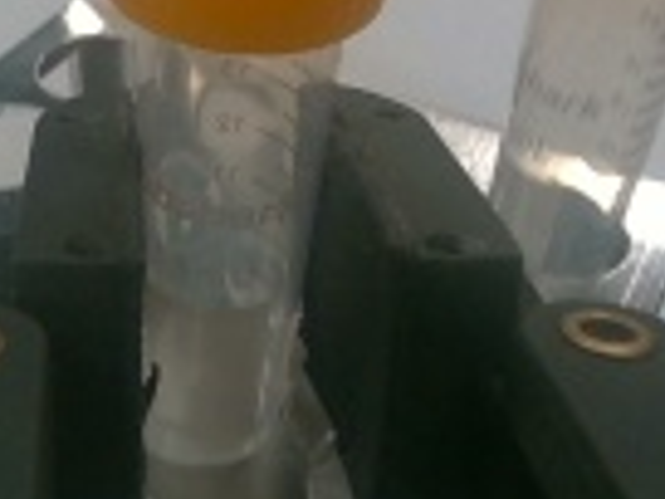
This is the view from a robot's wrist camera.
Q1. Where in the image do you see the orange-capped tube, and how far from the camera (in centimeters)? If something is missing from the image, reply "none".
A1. (227,129), 7.5 cm

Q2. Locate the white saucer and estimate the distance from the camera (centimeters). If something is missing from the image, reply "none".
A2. none

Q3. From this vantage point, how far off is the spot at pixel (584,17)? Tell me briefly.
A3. The spot at pixel (584,17) is at a depth of 11.3 cm.

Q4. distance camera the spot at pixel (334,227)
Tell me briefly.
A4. The camera is separated from the spot at pixel (334,227) by 8.8 cm.

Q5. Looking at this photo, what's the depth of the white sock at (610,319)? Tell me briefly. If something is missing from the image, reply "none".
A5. none

